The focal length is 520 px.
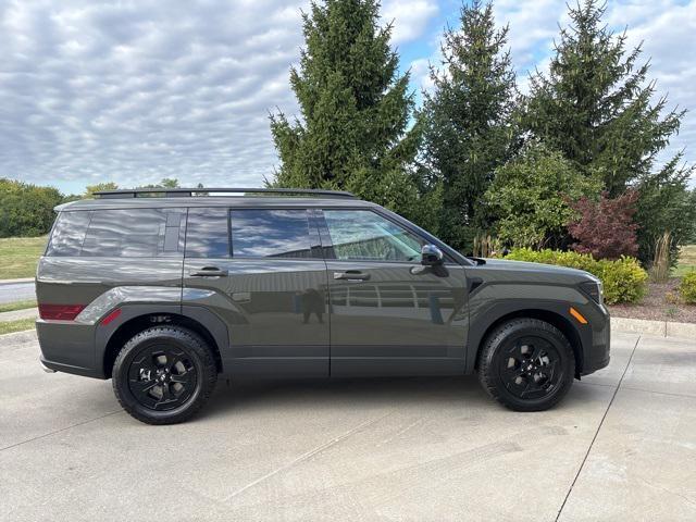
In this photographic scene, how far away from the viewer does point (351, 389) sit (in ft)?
16.3

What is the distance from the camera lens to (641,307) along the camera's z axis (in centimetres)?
845

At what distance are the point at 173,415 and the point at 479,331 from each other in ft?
8.46

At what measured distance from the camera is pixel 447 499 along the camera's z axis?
2930 mm

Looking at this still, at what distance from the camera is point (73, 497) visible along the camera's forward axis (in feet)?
9.95

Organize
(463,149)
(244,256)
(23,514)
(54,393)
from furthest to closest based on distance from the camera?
1. (463,149)
2. (54,393)
3. (244,256)
4. (23,514)

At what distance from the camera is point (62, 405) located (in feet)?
15.4

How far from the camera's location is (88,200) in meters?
4.43

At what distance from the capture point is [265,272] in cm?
416

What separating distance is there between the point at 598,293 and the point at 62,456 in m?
4.37

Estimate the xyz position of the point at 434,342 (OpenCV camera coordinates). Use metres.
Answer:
(0.71, 0.66, 4.22)

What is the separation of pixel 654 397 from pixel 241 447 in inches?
145

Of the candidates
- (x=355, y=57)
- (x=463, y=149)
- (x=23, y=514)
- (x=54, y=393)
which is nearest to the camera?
(x=23, y=514)

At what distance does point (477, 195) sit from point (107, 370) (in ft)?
39.0

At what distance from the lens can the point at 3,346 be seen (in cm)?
697

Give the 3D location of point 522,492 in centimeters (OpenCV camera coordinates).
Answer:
(101, 134, 299)

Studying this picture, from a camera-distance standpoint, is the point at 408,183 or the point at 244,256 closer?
the point at 244,256

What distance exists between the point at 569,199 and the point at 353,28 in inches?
256

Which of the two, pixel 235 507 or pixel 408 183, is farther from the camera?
pixel 408 183

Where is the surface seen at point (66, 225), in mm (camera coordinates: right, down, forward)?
(-2331, -293, 4277)

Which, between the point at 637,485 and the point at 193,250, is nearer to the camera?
the point at 637,485

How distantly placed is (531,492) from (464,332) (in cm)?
146

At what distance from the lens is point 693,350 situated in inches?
251
